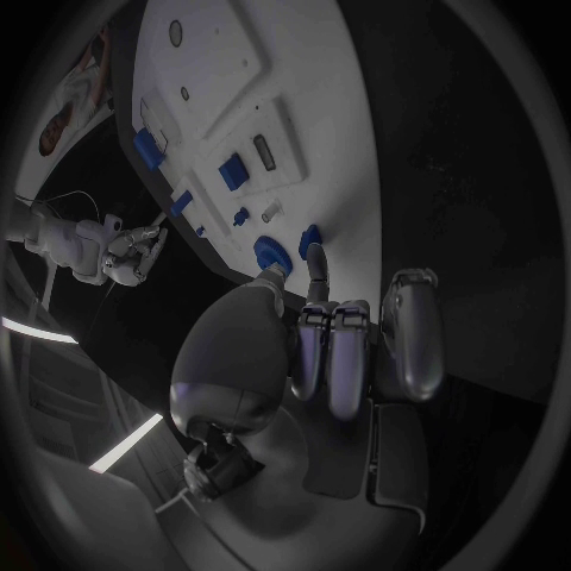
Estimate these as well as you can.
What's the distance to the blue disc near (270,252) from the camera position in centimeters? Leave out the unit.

21.0

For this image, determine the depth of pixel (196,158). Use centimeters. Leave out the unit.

17.0

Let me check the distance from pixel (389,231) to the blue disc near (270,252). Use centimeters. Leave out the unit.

14.3

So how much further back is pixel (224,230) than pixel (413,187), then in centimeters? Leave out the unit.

17.8

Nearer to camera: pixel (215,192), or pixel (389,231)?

pixel (389,231)

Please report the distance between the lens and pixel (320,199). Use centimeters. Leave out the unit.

12.3

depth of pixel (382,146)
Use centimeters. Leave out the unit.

7.4

